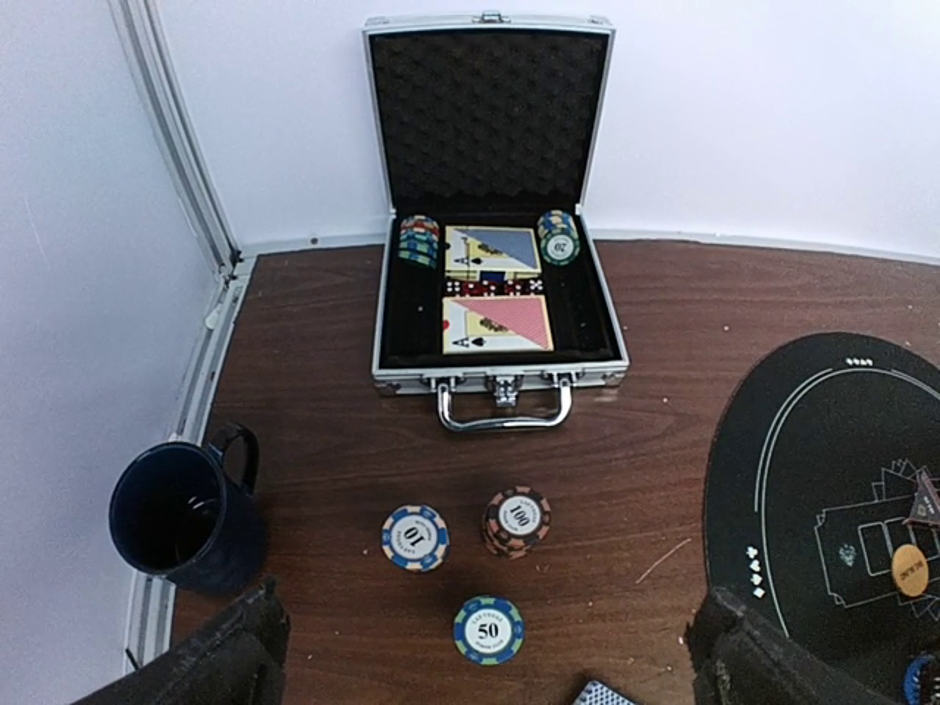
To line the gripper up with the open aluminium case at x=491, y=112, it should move 3 mm to the right and 128 mm up.
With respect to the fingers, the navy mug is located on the left.
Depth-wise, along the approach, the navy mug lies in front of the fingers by 175 mm.
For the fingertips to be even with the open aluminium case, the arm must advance 399 mm.
